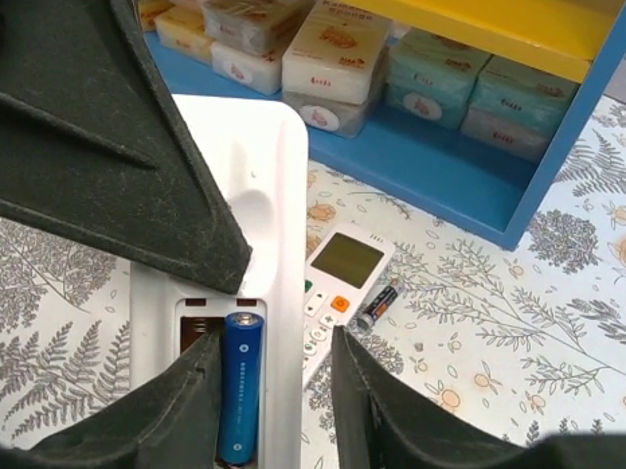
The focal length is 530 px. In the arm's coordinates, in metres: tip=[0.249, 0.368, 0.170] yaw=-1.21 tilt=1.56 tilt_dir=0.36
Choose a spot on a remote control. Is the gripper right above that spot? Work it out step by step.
Remote control: at (345, 265)
Going straight down, the gripper lands at: (277, 345)
Offset right in the picture ≈ 0.044 m
Offset up in the picture ≈ 0.140 m
Picture right, in the arm's axes = (cos(yaw), sin(yaw)) = (cos(-1.21), sin(-1.21)) = (0.353, -0.936)
Picture up, in the arm's axes = (-sin(yaw), cos(yaw)) = (0.936, 0.353)
Move = offset right × picture right + offset up × picture up = 0.044 × (0.353, -0.936) + 0.140 × (0.936, 0.353) = (0.147, 0.008) m
Goal = tip + move = (0.249, 0.368) + (0.147, 0.008) = (0.396, 0.376) m
Distance to move = √(0.147² + 0.008²) = 0.147 m
Lined up (within 0.02 m)? 0.147 ≥ 0.02, so no
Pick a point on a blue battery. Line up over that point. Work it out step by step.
Blue battery: at (245, 325)
Going straight down, the gripper lands at: (277, 345)
Offset right in the picture ≈ -0.008 m
Offset up in the picture ≈ -0.004 m
Picture right, in the arm's axes = (cos(yaw), sin(yaw)) = (cos(-1.21), sin(-1.21)) = (0.353, -0.936)
Picture up, in the arm's axes = (-sin(yaw), cos(yaw)) = (0.936, 0.353)
Move = offset right × picture right + offset up × picture up = -0.008 × (0.353, -0.936) + (-0.004) × (0.936, 0.353) = (-0.007, 0.006) m
Goal = tip + move = (0.249, 0.368) + (-0.007, 0.006) = (0.242, 0.374) m
Distance to move = √((-0.007)² + 0.006²) = 0.009 m
Lined up to begin with (within 0.02 m)? 0.009 < 0.02, so yes
